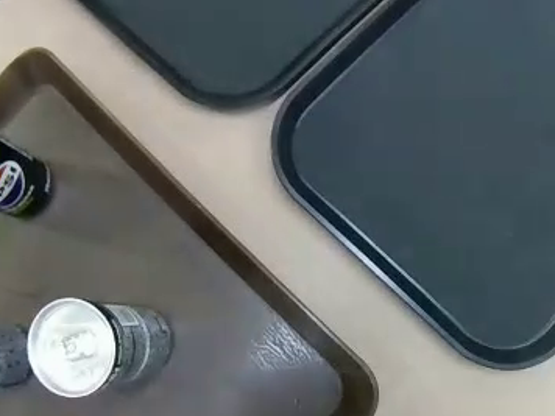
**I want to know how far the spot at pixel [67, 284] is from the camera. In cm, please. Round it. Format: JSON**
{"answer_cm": 41}

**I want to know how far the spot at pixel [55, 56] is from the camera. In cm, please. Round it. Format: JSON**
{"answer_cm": 43}

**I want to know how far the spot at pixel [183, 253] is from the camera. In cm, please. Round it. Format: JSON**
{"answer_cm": 40}

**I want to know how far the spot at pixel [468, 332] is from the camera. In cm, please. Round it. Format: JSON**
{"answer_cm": 37}

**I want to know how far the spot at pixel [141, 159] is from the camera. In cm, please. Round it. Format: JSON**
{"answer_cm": 41}

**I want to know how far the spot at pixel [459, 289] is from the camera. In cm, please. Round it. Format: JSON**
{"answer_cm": 38}

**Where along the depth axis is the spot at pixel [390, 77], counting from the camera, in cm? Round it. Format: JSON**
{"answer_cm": 41}

